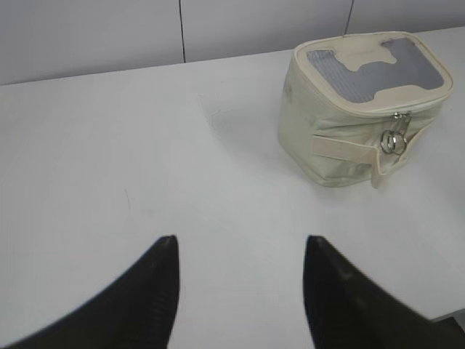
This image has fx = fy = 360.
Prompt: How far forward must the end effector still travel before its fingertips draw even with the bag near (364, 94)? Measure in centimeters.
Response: 30.5 cm.

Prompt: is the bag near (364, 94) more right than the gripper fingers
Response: Yes.

